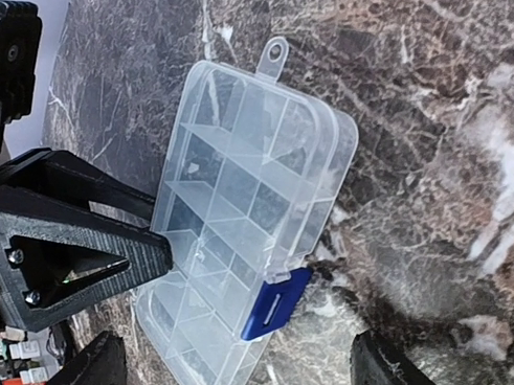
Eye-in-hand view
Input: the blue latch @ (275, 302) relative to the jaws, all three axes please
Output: Right by 1.2 cm, then up by 0.2 cm, then forward by 1.8 cm
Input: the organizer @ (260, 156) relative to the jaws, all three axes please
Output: Right by 0.7 cm, then up by 4.2 cm, then forward by 4.3 cm
